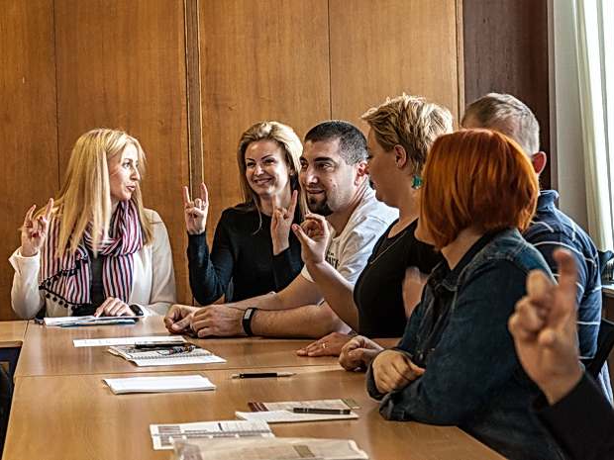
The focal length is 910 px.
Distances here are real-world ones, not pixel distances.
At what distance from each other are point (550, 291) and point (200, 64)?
4127mm

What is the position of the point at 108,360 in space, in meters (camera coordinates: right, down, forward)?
(-0.57, 0.37, 2.61)

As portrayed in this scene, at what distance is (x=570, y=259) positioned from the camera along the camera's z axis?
39.0 inches

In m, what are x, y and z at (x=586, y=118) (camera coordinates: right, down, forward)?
(1.32, -0.53, 4.27)

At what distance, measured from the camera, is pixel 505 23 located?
16.6 ft

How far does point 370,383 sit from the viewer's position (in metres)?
1.90

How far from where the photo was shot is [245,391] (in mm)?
2089

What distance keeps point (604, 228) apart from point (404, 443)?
2873mm

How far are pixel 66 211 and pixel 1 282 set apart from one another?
877 mm

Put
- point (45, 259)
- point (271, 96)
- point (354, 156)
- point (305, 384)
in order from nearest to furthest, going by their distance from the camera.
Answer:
point (305, 384)
point (354, 156)
point (45, 259)
point (271, 96)

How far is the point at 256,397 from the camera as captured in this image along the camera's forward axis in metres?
2.01

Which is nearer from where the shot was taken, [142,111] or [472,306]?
[472,306]

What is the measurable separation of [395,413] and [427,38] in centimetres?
364

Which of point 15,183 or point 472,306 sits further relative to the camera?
point 15,183

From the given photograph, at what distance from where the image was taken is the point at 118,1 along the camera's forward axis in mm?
4902

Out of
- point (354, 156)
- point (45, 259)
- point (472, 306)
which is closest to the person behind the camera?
point (472, 306)

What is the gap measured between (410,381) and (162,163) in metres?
3.34

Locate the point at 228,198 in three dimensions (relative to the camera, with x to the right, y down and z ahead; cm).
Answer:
(-43, -17, 497)

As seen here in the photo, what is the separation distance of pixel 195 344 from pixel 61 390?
2.63ft

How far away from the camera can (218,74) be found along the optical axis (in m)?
4.96

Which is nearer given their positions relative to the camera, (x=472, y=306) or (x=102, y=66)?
(x=472, y=306)

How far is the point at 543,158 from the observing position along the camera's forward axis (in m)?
2.55

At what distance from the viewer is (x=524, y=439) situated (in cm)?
163
